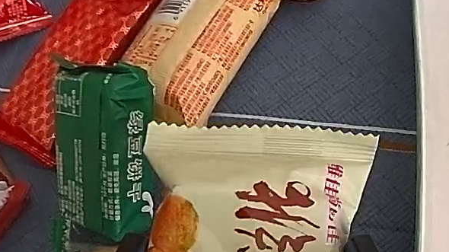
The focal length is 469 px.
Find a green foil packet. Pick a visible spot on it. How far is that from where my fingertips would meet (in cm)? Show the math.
Where the fingertips would meet: pixel (245, 249), depth ≈ 12.9 cm
Green foil packet: pixel (101, 156), depth ≈ 18.5 cm
Forward = object depth - fingertip depth = 18.5 - 12.9 = 5.6 cm
Right of the fingertips ≈ -5.8 cm
Down from the fingertips ≈ -2.2 cm
Total distance = √(forward² + right² + down²) = √(5.6² + (-5.8)² + (-2.2)²) = 8.4 cm
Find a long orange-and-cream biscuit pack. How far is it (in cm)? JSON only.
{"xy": [208, 34], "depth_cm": 21.1}
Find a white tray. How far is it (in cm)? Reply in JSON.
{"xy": [421, 118], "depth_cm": 17.2}
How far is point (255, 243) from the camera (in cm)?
11.2
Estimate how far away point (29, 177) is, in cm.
23.3
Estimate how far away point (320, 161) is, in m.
0.13
